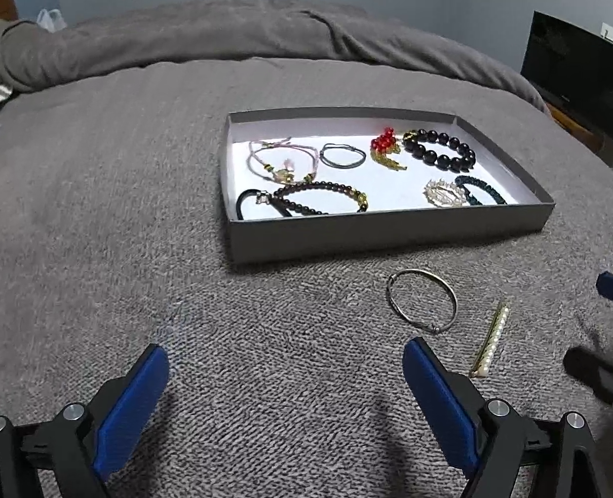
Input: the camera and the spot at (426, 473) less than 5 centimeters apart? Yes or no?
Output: no
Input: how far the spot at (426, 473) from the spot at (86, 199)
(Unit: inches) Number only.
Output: 12.9
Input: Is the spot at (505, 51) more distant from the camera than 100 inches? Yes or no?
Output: no
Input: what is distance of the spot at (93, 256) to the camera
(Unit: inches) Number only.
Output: 7.5
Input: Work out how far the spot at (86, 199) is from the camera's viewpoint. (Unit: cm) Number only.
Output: 23.6
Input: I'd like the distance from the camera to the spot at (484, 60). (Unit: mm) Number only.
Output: 708
